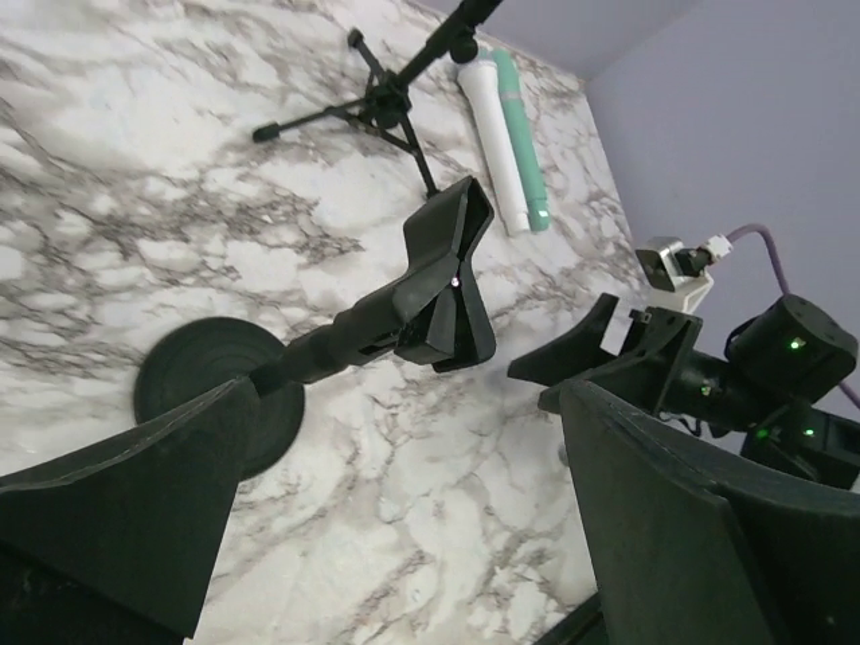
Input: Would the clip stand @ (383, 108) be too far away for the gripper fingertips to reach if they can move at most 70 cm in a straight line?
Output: No.
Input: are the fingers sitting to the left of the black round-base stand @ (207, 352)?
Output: No.
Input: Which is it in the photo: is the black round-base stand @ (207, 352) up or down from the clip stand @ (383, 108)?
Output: down
